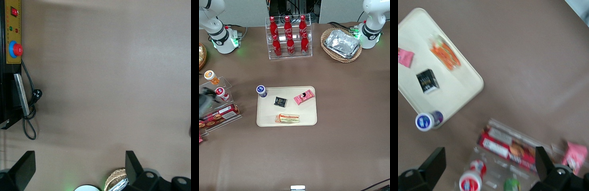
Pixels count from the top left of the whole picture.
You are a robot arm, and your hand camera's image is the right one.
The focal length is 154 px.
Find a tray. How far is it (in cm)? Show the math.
Location: (454, 87)
Edges: (399, 90), (453, 45)
Size in the image = √((453 − 399)² + (90 − 45)²) = 70 px
Physical size ≈ 26.8 cm
Depth = focal length × physical size / size in the image = 154 × 26.8 / 70 = 59.0 cm
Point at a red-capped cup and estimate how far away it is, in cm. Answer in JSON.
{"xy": [470, 184], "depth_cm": 37.9}
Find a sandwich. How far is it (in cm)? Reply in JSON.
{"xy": [444, 53], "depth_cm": 55.1}
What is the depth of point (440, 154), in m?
0.13
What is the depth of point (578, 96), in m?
0.51
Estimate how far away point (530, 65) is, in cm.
52.4
